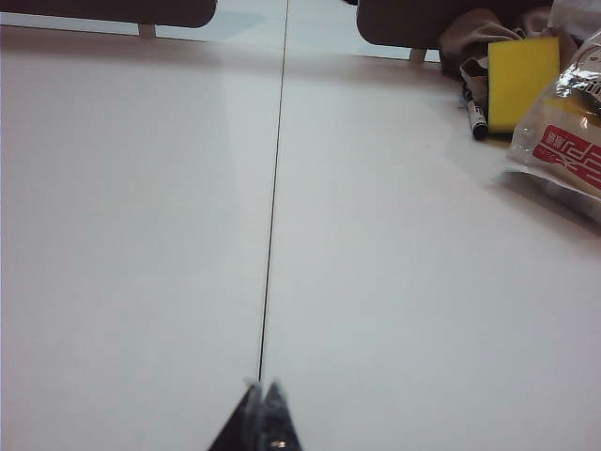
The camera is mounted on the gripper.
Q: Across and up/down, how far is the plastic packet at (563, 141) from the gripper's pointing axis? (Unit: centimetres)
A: The alignment correction needed for the plastic packet at (563, 141) in the end effector's frame is 21 centimetres to the right and 4 centimetres down.
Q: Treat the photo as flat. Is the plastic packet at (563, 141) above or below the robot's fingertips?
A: The plastic packet at (563, 141) appears above the robot's fingertips in the photo.
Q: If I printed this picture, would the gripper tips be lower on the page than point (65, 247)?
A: Yes.
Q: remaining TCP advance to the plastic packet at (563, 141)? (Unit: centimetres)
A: The approach depth from the fingertips to the plastic packet at (563, 141) is about 27 centimetres.
